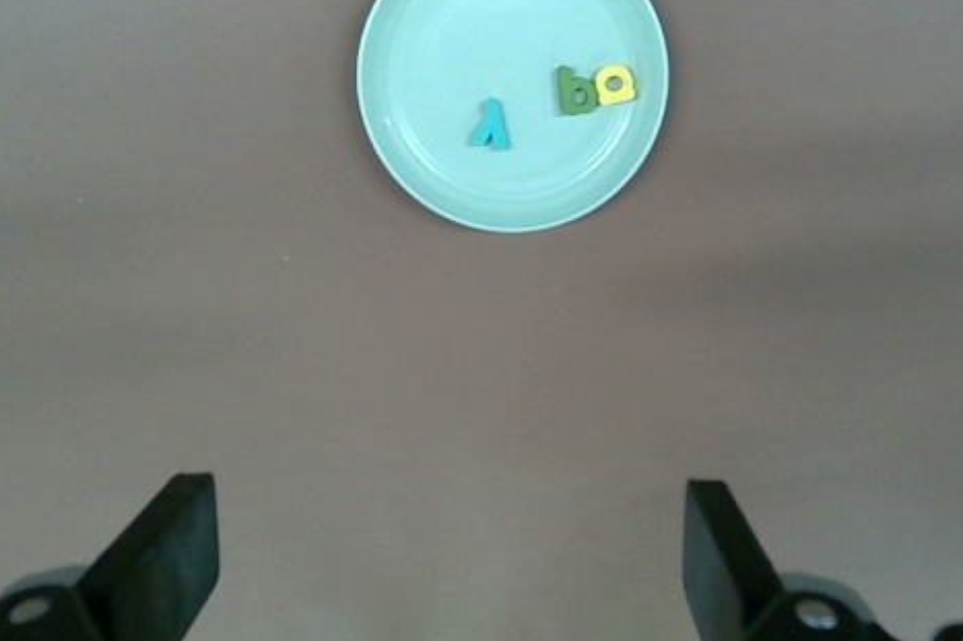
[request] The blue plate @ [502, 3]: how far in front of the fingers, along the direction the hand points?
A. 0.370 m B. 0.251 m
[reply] A. 0.370 m
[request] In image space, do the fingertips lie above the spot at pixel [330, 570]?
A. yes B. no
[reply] A. yes
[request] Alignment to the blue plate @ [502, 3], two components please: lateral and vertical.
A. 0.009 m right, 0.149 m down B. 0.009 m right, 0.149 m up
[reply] B. 0.009 m right, 0.149 m up
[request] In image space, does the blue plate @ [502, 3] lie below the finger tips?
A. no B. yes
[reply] A. no
